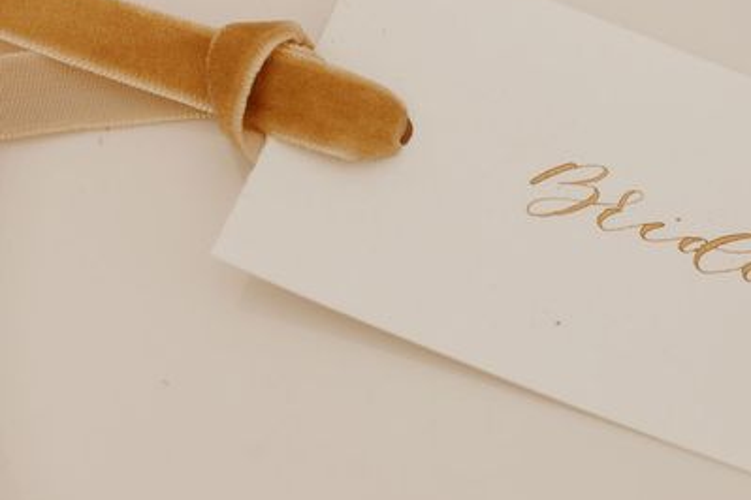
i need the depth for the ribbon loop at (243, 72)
It's roughly 30.7 centimeters from the lens.

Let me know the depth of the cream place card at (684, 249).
I'd say 30.4 centimeters.

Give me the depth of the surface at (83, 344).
30.7 centimeters, roughly.

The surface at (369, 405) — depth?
Looks like 30.2 centimeters.

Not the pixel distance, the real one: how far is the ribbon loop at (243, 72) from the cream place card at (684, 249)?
Roughly 5.2 centimeters in a straight line.

